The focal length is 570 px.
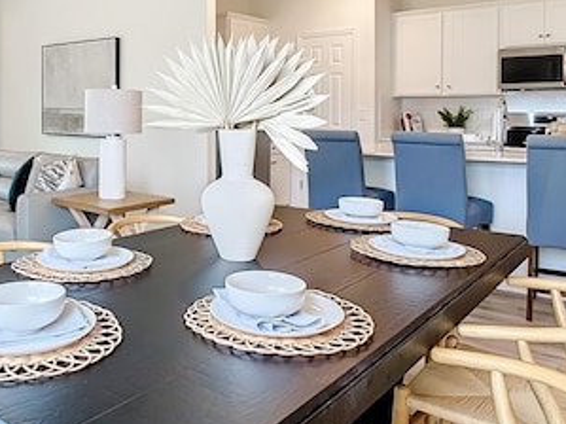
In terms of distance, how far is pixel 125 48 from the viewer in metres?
5.17

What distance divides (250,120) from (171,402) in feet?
3.06

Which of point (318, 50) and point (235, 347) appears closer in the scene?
point (235, 347)

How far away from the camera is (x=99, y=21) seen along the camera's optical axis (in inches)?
210

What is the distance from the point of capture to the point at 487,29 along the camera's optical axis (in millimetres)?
5898

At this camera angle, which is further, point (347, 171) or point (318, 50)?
point (318, 50)

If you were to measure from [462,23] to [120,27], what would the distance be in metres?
3.45

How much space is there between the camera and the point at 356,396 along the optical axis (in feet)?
3.58

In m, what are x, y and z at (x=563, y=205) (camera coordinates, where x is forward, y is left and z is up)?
(3.74, -1.57, 0.08)

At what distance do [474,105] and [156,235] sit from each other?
515 cm

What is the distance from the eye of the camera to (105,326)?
1.17 metres

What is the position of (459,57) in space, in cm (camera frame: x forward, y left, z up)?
(606, -173, 160)

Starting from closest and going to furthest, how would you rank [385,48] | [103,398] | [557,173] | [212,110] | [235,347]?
[103,398]
[235,347]
[212,110]
[557,173]
[385,48]

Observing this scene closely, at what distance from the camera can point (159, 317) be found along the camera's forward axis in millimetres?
1263

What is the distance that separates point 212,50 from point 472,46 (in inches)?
196

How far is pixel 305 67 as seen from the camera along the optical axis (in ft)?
5.21

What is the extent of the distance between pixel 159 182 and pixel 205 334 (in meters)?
4.23

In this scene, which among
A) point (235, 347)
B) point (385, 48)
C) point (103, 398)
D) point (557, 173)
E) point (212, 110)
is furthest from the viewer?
point (385, 48)

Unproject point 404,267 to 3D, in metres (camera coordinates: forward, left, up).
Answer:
(1.78, -0.33, -0.14)

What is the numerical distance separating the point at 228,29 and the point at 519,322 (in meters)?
3.78

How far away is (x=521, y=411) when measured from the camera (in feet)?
5.74

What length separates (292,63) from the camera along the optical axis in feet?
5.34

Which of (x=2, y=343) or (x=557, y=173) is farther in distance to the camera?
(x=557, y=173)
